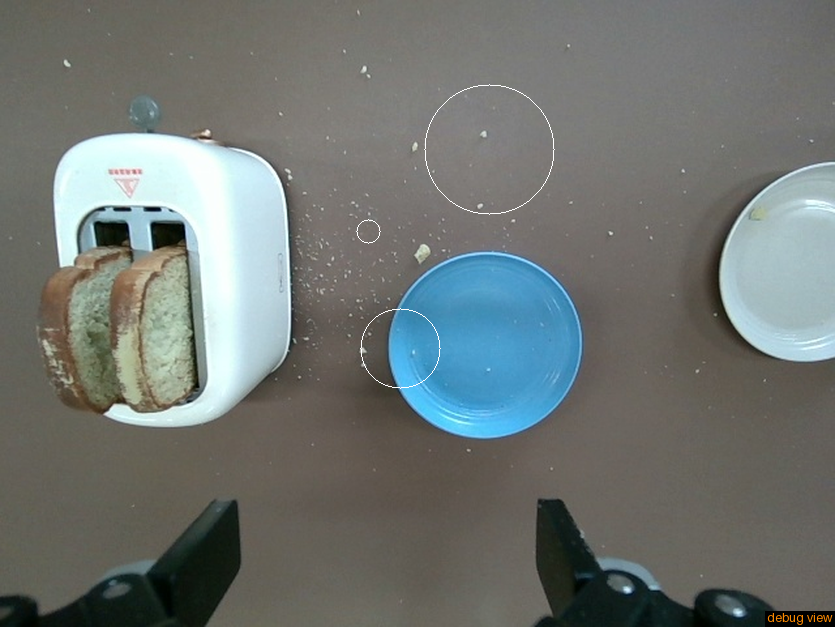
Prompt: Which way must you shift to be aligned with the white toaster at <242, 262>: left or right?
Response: Left.

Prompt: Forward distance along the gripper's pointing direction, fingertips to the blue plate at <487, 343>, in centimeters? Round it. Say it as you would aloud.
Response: Thirty-eight centimetres.

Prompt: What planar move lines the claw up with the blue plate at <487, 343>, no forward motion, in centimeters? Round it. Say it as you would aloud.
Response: Right: eight centimetres, then up: zero centimetres.

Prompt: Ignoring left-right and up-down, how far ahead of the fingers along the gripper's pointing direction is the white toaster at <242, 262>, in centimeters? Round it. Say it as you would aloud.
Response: Twenty-three centimetres.

